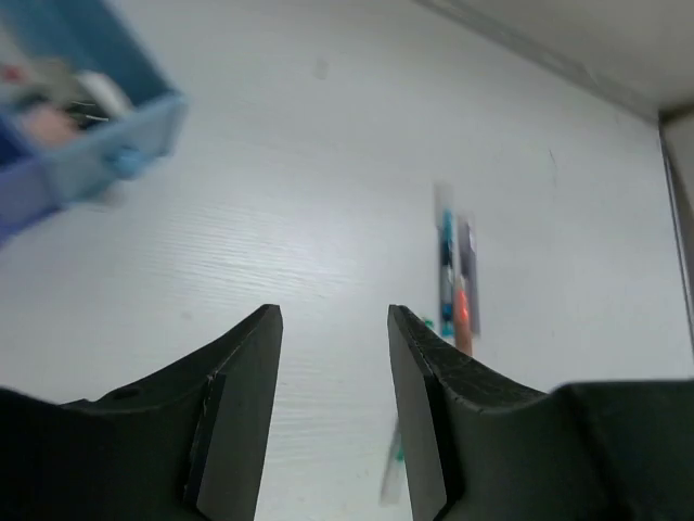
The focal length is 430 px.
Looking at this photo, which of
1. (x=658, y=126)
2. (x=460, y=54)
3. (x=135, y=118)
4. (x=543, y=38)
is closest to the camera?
(x=135, y=118)

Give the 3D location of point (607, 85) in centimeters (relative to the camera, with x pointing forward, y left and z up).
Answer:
(58.3, -35.8, 25.2)

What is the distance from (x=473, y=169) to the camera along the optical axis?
0.426m

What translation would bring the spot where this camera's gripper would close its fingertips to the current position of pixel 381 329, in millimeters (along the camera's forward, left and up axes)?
(190, -31, -34)

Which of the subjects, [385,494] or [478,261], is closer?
[385,494]

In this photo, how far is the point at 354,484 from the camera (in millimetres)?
305

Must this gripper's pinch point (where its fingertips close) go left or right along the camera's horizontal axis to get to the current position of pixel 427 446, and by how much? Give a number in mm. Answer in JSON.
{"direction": "right", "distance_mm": 20}

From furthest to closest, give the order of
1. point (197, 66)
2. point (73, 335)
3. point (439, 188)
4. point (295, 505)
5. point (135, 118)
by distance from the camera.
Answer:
point (439, 188)
point (197, 66)
point (295, 505)
point (73, 335)
point (135, 118)

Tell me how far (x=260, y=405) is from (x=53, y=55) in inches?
10.60

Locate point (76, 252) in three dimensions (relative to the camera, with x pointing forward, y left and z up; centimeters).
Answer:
(24.8, 16.2, 0.8)

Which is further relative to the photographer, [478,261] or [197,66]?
[478,261]

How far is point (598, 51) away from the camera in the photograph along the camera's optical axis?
526 millimetres

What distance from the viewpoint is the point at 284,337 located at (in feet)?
0.985

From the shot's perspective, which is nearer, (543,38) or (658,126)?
(543,38)

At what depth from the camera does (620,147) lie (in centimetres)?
58.3

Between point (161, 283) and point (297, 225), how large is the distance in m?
0.105

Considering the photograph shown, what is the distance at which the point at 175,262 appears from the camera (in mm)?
274

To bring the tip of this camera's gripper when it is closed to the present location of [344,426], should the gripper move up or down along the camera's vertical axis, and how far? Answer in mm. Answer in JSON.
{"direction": "down", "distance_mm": 100}

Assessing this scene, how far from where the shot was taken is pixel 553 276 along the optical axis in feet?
1.498

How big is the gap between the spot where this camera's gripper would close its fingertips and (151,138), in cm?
15.7

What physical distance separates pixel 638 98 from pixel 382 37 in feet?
1.447

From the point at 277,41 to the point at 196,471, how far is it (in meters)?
0.350

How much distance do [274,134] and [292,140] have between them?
14 millimetres

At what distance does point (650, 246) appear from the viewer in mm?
571

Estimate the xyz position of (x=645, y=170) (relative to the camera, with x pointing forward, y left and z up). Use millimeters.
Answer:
(605, -426, 138)

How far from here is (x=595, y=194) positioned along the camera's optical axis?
529mm

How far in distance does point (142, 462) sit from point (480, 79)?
495 mm
